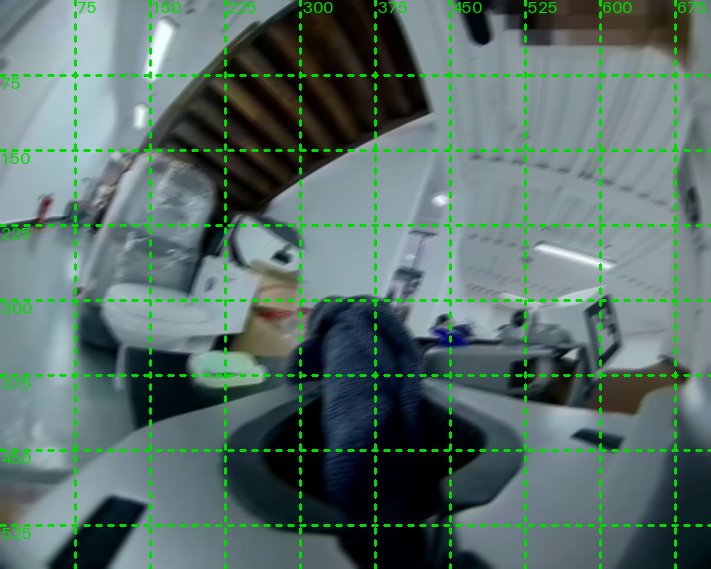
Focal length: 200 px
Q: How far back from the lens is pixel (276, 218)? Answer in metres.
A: 1.99 meters.
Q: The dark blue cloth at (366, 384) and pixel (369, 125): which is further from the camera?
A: Pixel (369, 125), by depth.
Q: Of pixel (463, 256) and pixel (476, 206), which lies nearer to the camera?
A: Pixel (476, 206).
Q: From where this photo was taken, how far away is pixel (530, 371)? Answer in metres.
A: Its depth is about 0.11 meters.
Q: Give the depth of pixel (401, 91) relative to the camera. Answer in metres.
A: The depth is 1.19 meters.
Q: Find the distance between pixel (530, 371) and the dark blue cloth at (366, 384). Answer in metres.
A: Approximately 0.12 meters.
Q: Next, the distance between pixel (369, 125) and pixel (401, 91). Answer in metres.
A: Around 0.41 meters.
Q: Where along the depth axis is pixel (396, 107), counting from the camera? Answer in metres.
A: Roughly 1.36 meters.
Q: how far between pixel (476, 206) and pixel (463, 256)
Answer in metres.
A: Somewhere around 1.79 meters.
